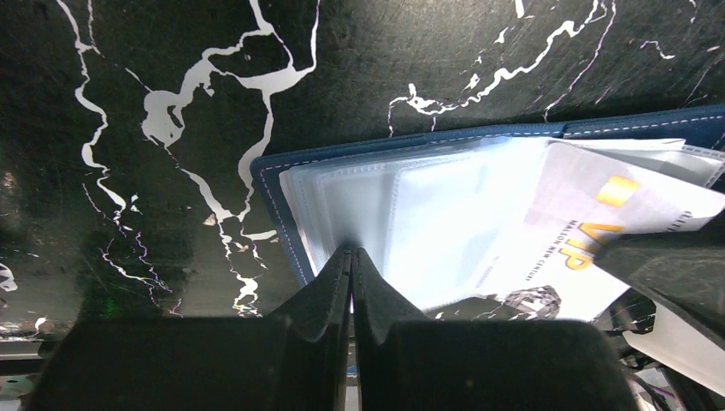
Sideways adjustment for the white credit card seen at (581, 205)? right: 0.081 meters
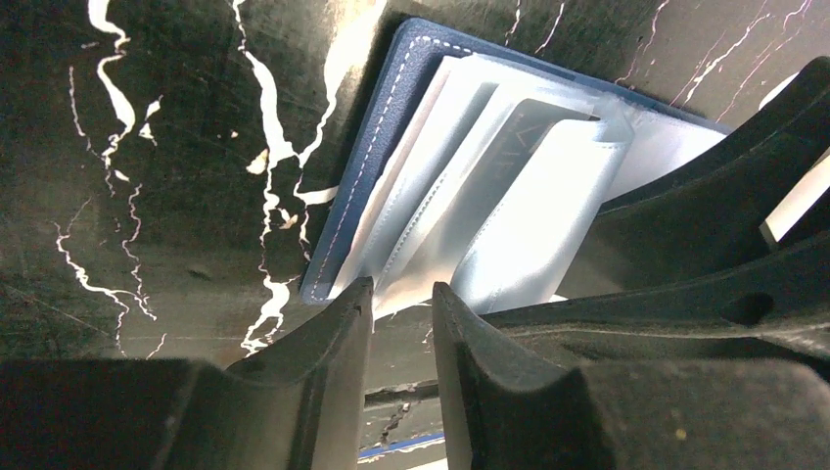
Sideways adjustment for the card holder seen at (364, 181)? left: 0.011 meters
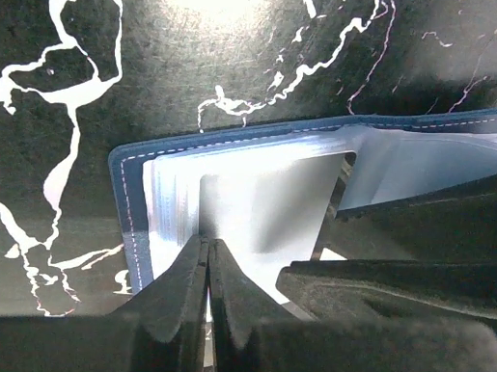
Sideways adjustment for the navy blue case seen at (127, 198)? left: 0.026 meters
